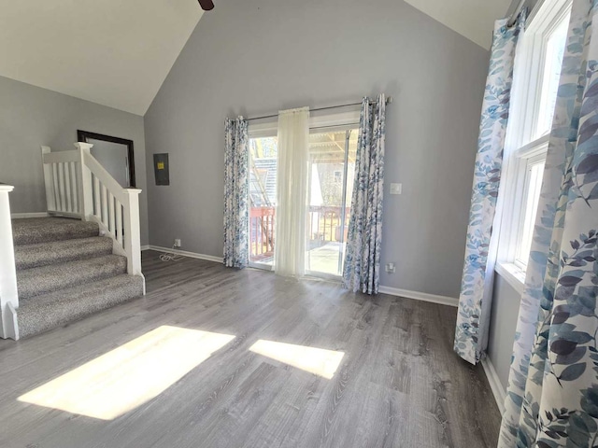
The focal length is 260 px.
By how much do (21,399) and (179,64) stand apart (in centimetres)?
449

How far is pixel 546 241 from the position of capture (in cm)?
80

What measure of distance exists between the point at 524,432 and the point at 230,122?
3.94 metres

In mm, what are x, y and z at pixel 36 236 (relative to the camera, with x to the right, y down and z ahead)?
(-2765, 133, 2701)

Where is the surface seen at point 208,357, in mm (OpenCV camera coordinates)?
(-624, 922, 1772)

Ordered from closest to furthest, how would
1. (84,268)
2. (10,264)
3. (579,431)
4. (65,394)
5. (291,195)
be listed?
(579,431) < (65,394) < (10,264) < (84,268) < (291,195)

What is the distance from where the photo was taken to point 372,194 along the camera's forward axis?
283 centimetres

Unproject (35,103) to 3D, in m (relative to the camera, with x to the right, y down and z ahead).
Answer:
(-3.60, -1.65, 3.49)

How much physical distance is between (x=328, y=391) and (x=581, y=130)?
1.57 m

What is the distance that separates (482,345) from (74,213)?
467cm

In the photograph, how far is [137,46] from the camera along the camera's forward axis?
3705 mm

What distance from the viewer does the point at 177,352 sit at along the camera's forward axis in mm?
1818

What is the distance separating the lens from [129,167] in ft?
15.0

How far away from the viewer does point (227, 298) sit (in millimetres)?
2773

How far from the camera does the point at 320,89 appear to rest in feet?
10.3

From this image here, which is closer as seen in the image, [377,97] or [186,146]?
[377,97]

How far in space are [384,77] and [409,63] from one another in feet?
0.87

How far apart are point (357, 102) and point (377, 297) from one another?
225 centimetres

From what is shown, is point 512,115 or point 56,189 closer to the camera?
point 512,115

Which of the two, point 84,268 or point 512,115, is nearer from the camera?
point 512,115

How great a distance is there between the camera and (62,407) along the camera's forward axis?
1326mm

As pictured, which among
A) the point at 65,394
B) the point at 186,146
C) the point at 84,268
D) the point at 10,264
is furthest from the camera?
the point at 186,146

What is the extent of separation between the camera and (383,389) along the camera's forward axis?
1.51 metres
